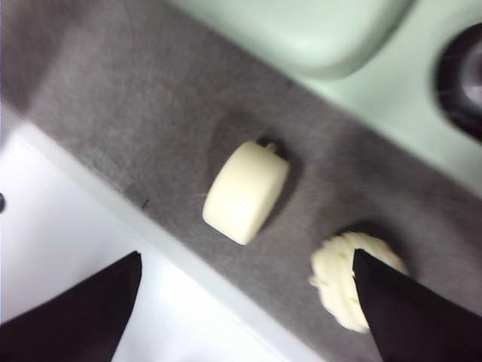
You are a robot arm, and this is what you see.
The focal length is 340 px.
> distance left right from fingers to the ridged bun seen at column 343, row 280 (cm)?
Just about 5.5 cm to the right.
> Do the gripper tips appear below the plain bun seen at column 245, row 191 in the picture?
Yes.
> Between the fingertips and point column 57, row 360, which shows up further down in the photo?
In the photo, point column 57, row 360 appears further down.
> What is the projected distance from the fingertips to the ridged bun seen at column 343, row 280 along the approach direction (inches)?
About 2.3 in along the axis.
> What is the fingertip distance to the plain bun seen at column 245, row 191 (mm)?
Around 80 mm to the plain bun seen at column 245, row 191.
